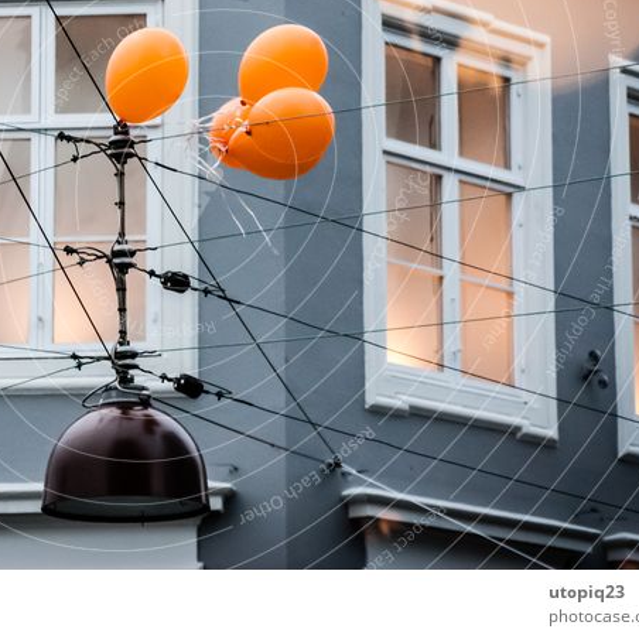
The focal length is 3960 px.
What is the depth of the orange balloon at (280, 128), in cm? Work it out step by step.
Edges: (230, 137), (333, 137)
Physical size ~ 23.4 cm
Size in the image = 333 - 230 = 103 px
Distance = focal length * physical size / size in the image = 3960 * 23.4 / 103 = 899.7 cm
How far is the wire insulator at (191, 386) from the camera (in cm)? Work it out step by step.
Edges: (173, 378), (204, 394)
Physical size ~ 8.6 cm
Size in the image = sqrt((204 - 173)**2 + (394 - 378)**2) = 35 px
Distance = focal length * physical size / size in the image = 3960 * 8.6 / 35 = 973.0 cm
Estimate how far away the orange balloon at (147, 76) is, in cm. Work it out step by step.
Edges: (146, 27), (145, 123)
Physical size ~ 22.3 cm
Size in the image = sqrt((146 - 145)**2 + (123 - 27)**2) = 96 px
Distance = focal length * physical size / size in the image = 3960 * 22.3 / 96 = 919.9 cm
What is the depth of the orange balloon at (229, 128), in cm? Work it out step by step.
Edges: (235, 97), (227, 166)
Physical size ~ 16.9 cm
Size in the image = sqrt((235 - 227)**2 + (166 - 97)**2) = 69 px
Distance = focal length * physical size / size in the image = 3960 * 16.9 / 69 = 969.9 cm
